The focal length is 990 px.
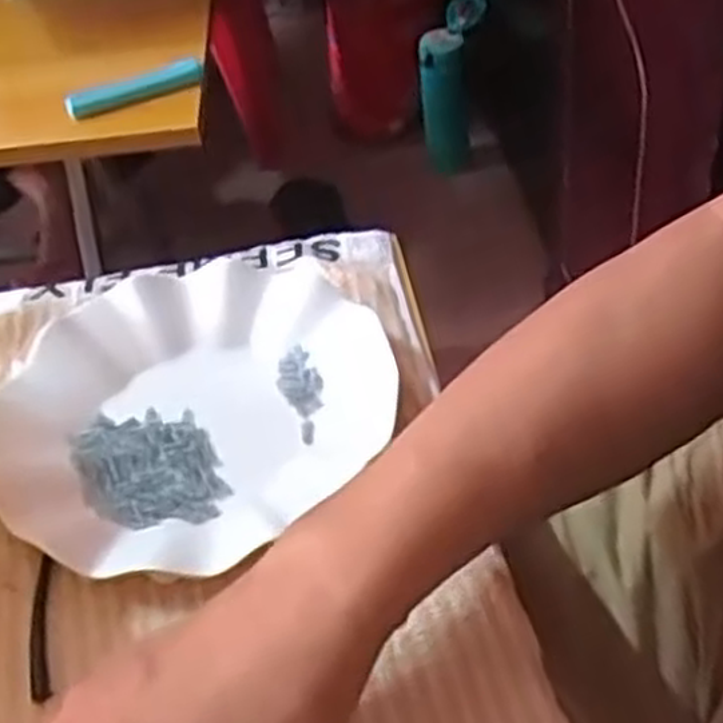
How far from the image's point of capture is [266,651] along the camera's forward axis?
292 millimetres

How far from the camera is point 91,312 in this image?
0.508m

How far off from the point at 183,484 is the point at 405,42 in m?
1.170

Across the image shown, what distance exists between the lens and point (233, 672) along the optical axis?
28.9cm

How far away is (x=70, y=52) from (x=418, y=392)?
1.590ft

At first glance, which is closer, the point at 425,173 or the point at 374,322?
the point at 374,322

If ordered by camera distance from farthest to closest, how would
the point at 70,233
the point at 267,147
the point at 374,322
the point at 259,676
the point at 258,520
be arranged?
the point at 267,147
the point at 70,233
the point at 374,322
the point at 258,520
the point at 259,676

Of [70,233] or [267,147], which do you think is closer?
[70,233]

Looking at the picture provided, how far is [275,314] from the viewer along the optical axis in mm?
501

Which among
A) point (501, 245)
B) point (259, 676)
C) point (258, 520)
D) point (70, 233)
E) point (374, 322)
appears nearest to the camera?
point (259, 676)

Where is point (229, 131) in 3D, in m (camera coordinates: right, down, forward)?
(-0.190, -0.331, 1.423)

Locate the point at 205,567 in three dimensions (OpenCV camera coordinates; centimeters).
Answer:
(-6.1, 8.1, 39.6)

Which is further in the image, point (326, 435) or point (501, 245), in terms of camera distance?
point (501, 245)

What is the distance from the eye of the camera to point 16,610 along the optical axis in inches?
16.23

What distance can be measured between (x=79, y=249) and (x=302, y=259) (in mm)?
918

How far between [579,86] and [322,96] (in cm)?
70.4

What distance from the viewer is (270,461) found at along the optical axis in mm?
443

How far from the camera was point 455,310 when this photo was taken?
1.650 meters

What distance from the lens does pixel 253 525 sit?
41.2cm

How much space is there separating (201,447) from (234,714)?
18.5 centimetres

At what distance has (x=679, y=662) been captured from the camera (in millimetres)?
444

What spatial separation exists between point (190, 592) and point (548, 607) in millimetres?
182

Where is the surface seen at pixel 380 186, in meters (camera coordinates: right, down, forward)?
(0.029, -0.272, 1.527)
